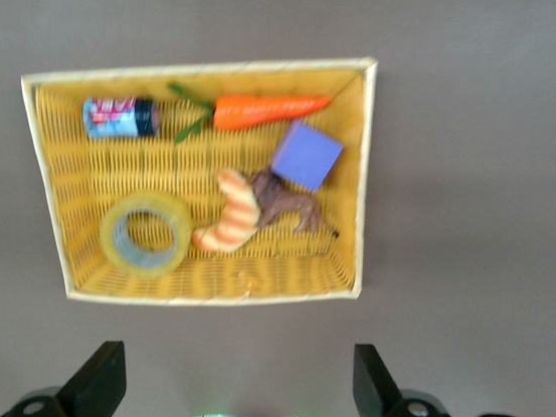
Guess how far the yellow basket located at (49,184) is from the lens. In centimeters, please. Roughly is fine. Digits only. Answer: 46
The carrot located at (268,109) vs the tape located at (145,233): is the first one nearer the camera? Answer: Yes
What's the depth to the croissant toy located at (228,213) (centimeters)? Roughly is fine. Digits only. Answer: 51
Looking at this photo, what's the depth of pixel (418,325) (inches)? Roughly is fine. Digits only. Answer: 23
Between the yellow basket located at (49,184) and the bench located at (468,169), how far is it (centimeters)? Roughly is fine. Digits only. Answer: 53
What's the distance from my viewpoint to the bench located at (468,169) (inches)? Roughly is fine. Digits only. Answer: 21
